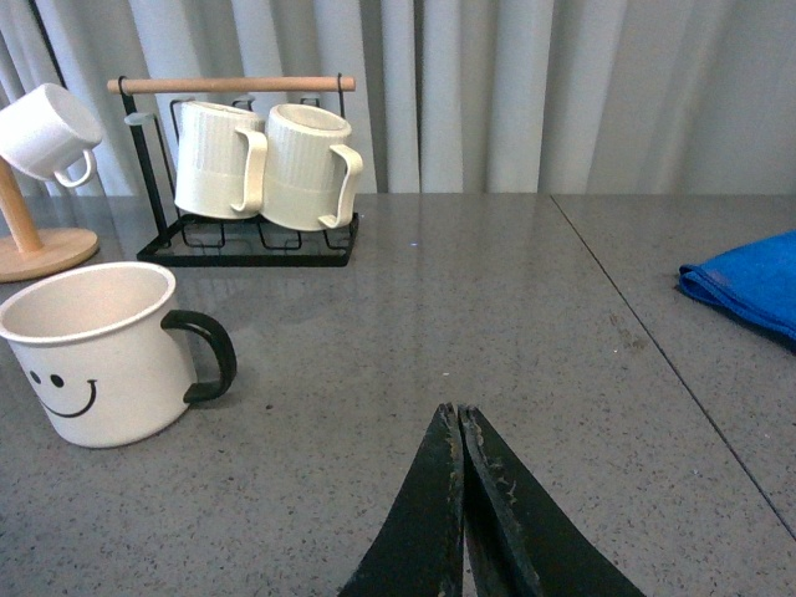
Q: What's the sideways correction so the jaws line up with the small white mug located at (222, 139), in centimeters? Reply in plain English.
A: Lining my fingers up with the small white mug located at (222, 139) takes a sideways move of 17.3 centimetres left.
Q: Going 70 centimetres along the direction the fingers point: short of the small white mug located at (222, 139) still?
A: No
Q: Please say if the cup located at (97, 342) is on the left or right of the tool. Reply in plain English.
A: For alignment with the cup located at (97, 342), the direction of travel is left.
Q: Is the cup located at (97, 342) beyond where the jaws end up after a 8 centimetres advance along their pointing direction?
A: Yes
